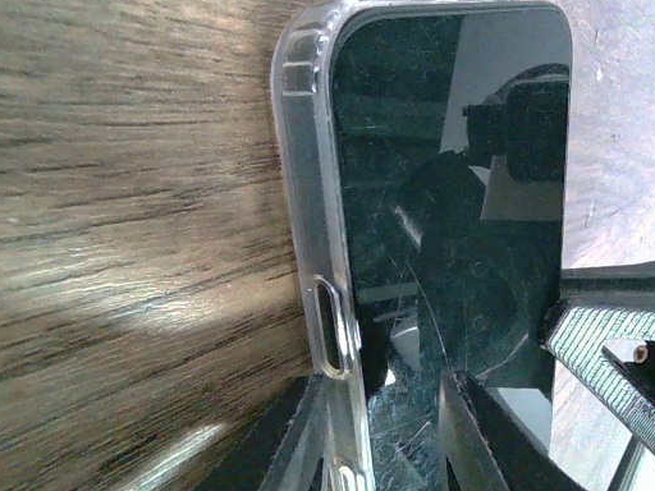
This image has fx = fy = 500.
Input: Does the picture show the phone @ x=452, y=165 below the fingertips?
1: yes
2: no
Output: 2: no
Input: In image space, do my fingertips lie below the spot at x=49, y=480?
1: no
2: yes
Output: 1: no
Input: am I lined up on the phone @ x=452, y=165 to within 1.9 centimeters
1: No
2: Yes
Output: 1: No
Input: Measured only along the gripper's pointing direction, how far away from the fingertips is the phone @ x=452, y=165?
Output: 2.0 centimeters.
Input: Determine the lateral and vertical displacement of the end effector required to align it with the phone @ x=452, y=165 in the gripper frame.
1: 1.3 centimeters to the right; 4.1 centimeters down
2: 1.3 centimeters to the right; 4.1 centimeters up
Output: 2: 1.3 centimeters to the right; 4.1 centimeters up
